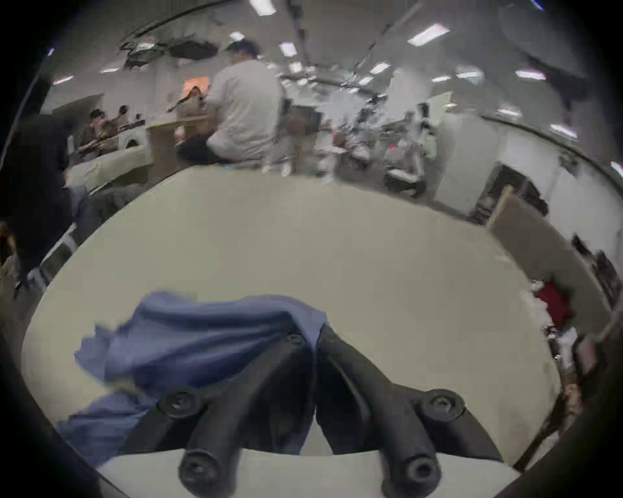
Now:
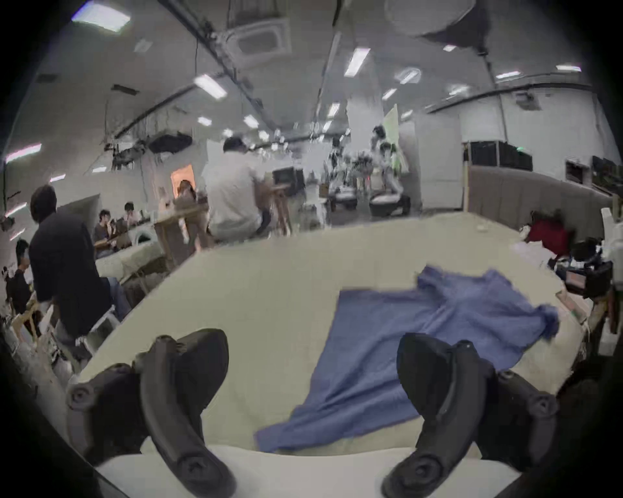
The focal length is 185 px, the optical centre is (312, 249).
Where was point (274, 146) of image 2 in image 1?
[303, 81]
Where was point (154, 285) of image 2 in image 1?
[130, 198]
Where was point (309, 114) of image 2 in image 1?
[350, 62]
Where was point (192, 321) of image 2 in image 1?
[152, 280]
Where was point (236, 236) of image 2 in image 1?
[235, 158]
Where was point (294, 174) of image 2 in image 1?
[312, 115]
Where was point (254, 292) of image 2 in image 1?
[254, 251]
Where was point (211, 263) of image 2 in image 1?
[196, 185]
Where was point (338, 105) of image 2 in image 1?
[385, 66]
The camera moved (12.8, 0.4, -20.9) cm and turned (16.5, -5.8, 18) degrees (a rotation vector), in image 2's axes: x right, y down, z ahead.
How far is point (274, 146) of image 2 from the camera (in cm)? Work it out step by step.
Same point in image 1: (303, 81)
Lens distortion: too large to triangulate
Estimated depth ≈ 716.8 cm
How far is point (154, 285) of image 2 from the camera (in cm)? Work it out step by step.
Same point in image 1: (130, 198)
Lens distortion: too large to triangulate
Estimated depth ≈ 172.5 cm
